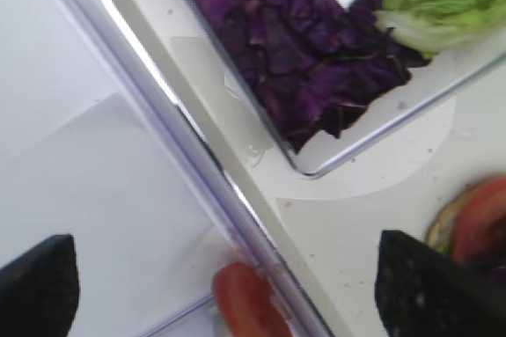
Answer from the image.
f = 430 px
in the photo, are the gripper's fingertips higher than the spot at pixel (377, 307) Yes.
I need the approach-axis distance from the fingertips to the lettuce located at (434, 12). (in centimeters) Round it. 12 centimeters in the pointing direction.
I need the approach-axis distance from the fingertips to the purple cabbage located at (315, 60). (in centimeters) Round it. 11 centimeters in the pointing direction.
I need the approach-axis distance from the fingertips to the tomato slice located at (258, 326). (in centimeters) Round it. 6 centimeters in the pointing direction.
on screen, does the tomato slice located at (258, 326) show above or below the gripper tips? In the picture, the tomato slice located at (258, 326) is below the gripper tips.
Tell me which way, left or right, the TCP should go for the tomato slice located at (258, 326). It's right for the tomato slice located at (258, 326).
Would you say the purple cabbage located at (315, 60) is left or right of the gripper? The purple cabbage located at (315, 60)? right.
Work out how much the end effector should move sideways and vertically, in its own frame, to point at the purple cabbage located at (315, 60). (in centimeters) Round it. Move 4 centimeters right and 4 centimeters up.
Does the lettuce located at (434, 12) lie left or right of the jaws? Going by the photo, right.
